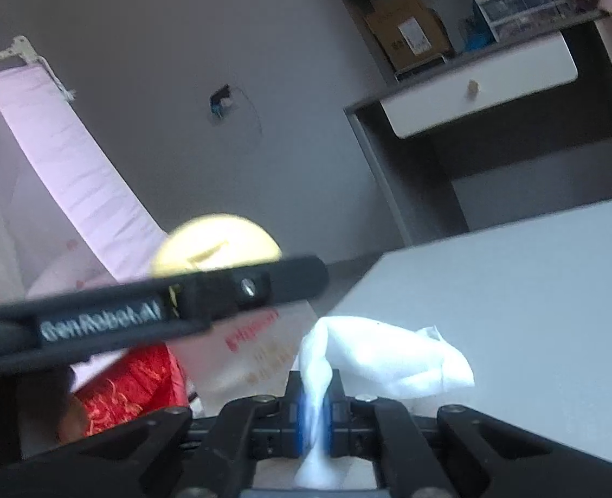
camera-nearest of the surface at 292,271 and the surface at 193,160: the surface at 292,271
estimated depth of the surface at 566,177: 4.3 ft
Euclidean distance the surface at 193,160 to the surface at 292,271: 7.8 ft
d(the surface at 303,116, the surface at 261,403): 6.2 ft
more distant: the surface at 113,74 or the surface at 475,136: the surface at 113,74
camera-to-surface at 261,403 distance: 0.3 ft
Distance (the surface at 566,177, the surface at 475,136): 1.3 ft
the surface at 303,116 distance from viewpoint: 6.1 ft
